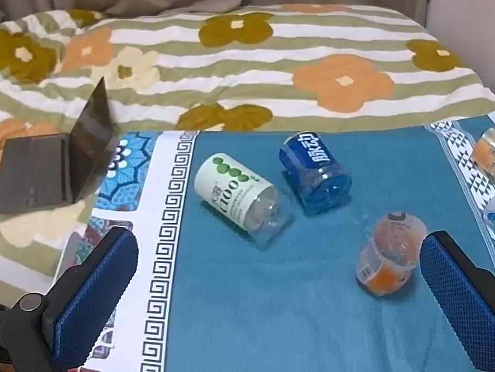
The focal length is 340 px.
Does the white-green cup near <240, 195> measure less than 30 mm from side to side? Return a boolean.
False
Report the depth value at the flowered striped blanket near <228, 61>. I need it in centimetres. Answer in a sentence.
The range from the camera to the flowered striped blanket near <228, 61> is 99.8 cm.
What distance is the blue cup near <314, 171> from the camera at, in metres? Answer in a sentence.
Relative to the camera, the blue cup near <314, 171> sits at a depth of 0.380 m.
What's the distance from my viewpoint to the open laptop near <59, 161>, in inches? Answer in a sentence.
The estimated depth of the open laptop near <59, 161> from the camera is 28.0 in.
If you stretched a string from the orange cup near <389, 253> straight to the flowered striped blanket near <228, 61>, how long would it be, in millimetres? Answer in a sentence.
The orange cup near <389, 253> and the flowered striped blanket near <228, 61> are 834 mm apart.
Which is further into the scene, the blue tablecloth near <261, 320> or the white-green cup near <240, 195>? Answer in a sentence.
Between the blue tablecloth near <261, 320> and the white-green cup near <240, 195>, the more distant from the lens is the white-green cup.
